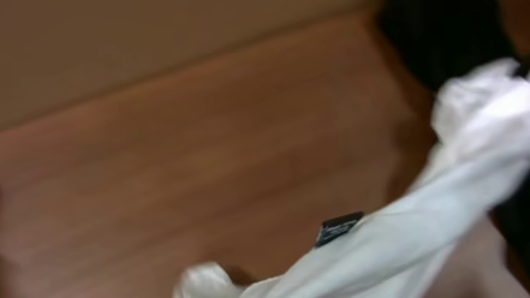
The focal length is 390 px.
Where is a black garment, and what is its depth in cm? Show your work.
Position in the image: (439, 18)
Endpoints: (396, 48), (498, 3)
Span in pixels = √((498 − 396)² + (48 − 3)²) = 111 px
Actual span ≈ 14.9 cm
Depth = focal length × actual span / span in pixels = 390 × 14.9 / 111 = 52.4 cm
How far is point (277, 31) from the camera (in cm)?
56.3
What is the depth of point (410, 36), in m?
0.512
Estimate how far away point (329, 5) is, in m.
0.561
